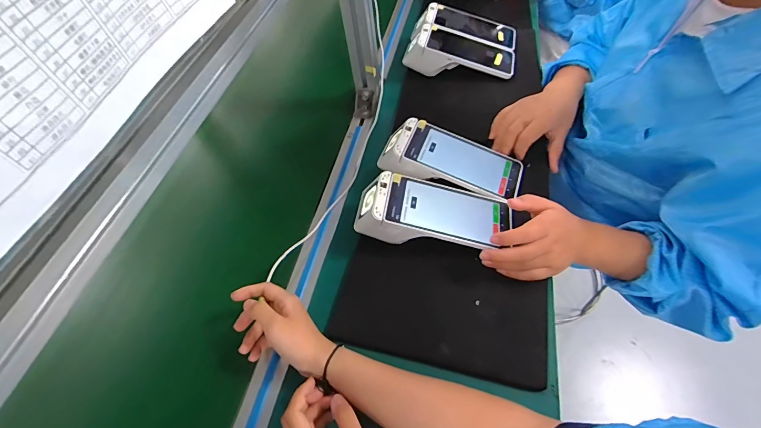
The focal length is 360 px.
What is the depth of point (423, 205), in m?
0.454
